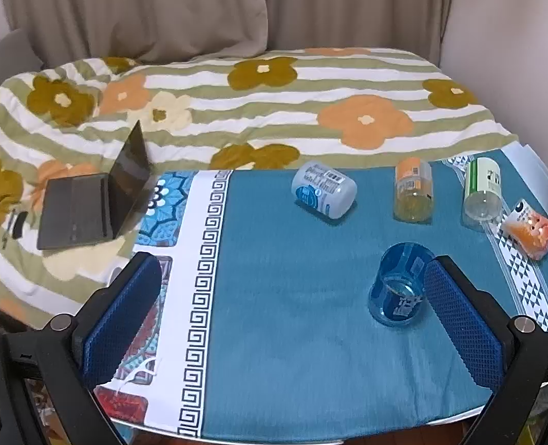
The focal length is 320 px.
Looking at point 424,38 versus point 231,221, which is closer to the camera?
point 231,221

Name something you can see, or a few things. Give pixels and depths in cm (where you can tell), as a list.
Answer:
- green-labelled clear cup (483, 193)
- white cup (324, 190): 41.0 cm
- tabletop (297, 365): 32.3 cm
- laptop (97, 200): 76.7 cm
- blue cup (400, 285)
- flowered bed (246, 98): 99.9 cm

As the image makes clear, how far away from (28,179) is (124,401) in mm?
810

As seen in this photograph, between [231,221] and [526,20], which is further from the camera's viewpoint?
[526,20]

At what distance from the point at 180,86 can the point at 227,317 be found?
3.201 ft

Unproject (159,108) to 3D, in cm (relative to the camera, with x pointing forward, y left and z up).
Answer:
(101.7, 41.2, 38.9)

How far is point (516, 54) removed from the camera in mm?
754

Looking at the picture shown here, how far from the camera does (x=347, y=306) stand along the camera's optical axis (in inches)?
14.23

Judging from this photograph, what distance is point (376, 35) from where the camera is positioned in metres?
1.284

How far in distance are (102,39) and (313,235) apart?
56.56 inches

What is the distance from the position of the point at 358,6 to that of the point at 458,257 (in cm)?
132.8

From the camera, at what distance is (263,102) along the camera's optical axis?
969 mm

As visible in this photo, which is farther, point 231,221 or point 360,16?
point 360,16

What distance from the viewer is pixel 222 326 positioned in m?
0.357

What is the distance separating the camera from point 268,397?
301mm

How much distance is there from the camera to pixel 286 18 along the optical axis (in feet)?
4.005

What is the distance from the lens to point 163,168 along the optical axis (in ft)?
2.707

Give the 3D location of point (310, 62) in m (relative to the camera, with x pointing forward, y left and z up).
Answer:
(1.093, -0.136, 0.607)
